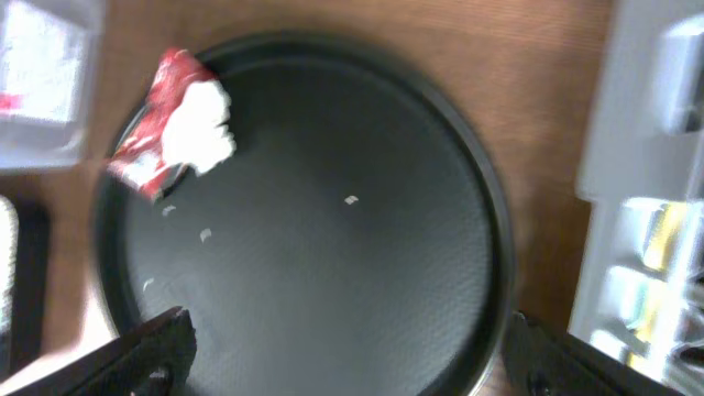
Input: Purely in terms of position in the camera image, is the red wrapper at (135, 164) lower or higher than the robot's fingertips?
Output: In the camera image, the red wrapper at (135, 164) appears higher than the robot's fingertips.
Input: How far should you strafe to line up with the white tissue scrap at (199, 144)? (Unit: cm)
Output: Best guess: 12.1 cm left.
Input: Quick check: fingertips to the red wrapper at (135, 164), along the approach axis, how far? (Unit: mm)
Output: About 218 mm.
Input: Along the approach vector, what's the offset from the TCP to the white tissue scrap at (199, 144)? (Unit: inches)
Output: Around 8.1 in to go.
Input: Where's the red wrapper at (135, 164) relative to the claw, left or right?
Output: Confirmed: left.
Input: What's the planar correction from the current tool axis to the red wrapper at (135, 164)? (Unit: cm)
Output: Shift 18.6 cm left and 3.1 cm down.
